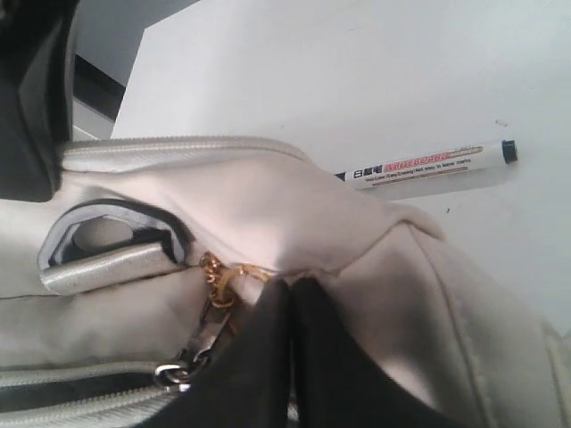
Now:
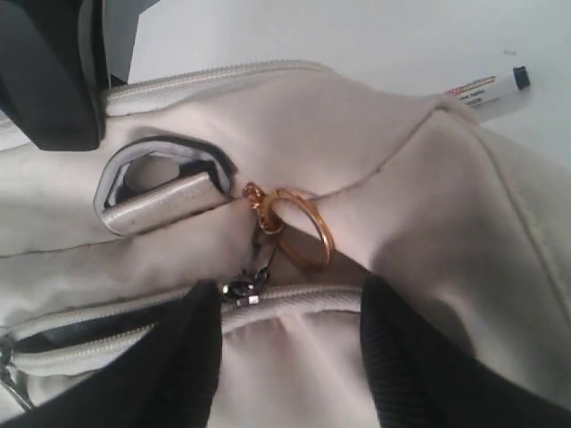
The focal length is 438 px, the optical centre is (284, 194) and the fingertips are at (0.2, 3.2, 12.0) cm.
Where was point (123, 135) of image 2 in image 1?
[78, 191]
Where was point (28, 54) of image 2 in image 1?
out of view
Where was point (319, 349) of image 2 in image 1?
out of view
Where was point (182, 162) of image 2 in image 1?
[136, 228]
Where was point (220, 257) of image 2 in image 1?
[164, 327]
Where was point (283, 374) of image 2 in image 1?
out of view
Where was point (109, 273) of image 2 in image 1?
[41, 334]
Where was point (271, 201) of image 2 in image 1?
[230, 276]
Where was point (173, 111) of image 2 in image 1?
[131, 178]
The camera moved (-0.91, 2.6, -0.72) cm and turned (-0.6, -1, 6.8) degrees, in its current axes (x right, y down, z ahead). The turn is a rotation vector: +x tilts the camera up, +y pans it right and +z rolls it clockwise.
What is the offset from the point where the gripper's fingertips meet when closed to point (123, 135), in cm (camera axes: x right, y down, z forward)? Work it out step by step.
Match in image 1: (78, 191)
Lens distortion: small
With the camera's turn undone = (78, 191) rotated by (0.6, 1, -6.8) degrees = (88, 210)
Parallax in y = 210 - 135 = 75 px
Pixels from centre = 210 - 194 = 16 px
Depth = (focal length * move down - pixels from centre * move ahead) / parallax = (438 * 2.6 - 16 * (-0.72)) / 75 = (1138.8 - (-11.52)) / 75 = 1150.32 / 75 = 15.3 cm
Right of the camera = (x - centre x) * depth / focal length = (123 - 284) * 15.3 / 438 = -5.6 cm
Down from the camera = (y - centre y) * depth / focal length = (135 - 194) * 15.3 / 438 = -2.1 cm
Offset = (right, down, depth) - fingertips = (-5.6, -2.1, 15.3) - (0.2, 3.2, 12.0) = (-5.8, -5.3, 3.3) cm
Between the fingers? no
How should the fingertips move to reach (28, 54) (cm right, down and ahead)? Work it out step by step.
Match in image 1: out of view, so can't triangulate
Estimated depth ≈ 12.5 cm
Right of the camera = (x - centre x) * depth / focal length = (28 - 284) * 12.5 / 438 = -7.3 cm
Down from the camera = (y - centre y) * depth / focal length = (54 - 194) * 12.5 / 438 = -4.0 cm
Offset = (right, down, depth) - fingertips = (-7.3, -4.0, 12.5) - (0.2, 3.2, 12.0) = (-7.5, -7.2, 0.5) cm
Between the fingers? no
